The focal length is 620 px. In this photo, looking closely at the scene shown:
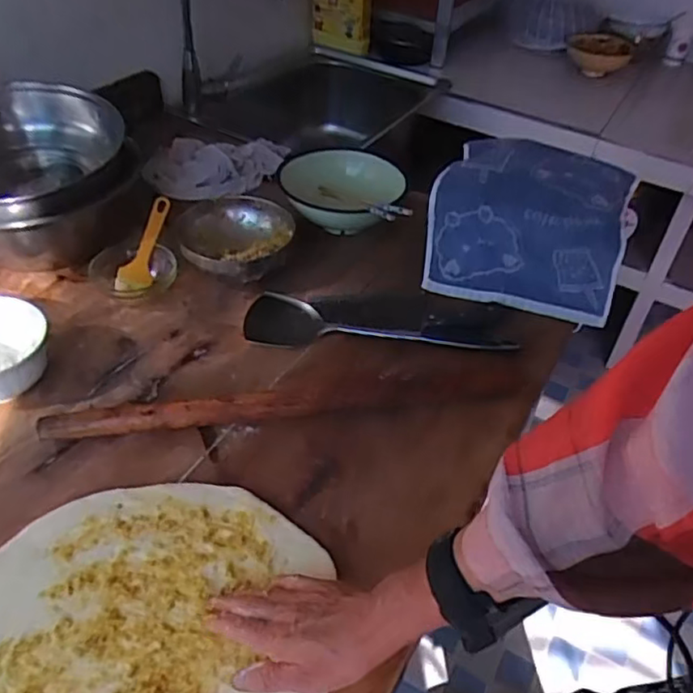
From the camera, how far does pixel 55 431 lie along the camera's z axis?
0.632 m

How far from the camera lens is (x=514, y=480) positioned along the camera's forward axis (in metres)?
0.372

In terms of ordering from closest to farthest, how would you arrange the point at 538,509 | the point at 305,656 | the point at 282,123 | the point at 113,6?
the point at 538,509, the point at 305,656, the point at 113,6, the point at 282,123

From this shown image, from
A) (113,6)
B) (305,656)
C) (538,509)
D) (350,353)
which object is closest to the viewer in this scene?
(538,509)

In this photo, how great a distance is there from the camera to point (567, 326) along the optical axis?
80.6 cm

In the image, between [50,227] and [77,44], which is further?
[77,44]

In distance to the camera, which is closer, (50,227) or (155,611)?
(155,611)

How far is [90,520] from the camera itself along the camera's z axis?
0.578 meters

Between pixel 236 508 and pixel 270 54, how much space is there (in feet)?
3.615

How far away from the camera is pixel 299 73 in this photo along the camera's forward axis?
1443 mm

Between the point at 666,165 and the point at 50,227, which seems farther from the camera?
the point at 666,165

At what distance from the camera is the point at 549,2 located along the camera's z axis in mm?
1525

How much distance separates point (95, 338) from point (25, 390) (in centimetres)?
11.2

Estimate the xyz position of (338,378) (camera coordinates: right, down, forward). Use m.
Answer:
(-0.008, 0.036, 0.700)

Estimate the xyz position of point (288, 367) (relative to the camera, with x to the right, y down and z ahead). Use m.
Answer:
(-0.066, 0.025, 0.725)

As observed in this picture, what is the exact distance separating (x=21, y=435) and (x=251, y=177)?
53.1 cm

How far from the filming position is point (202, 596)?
53.1 centimetres

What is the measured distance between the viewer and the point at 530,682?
1.112 meters

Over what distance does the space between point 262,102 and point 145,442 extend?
1078 millimetres

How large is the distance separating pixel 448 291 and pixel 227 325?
0.299 m

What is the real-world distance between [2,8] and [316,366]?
741mm

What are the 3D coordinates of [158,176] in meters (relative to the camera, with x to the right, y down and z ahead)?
(-0.284, -0.257, 0.959)

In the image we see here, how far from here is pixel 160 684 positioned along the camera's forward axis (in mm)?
479
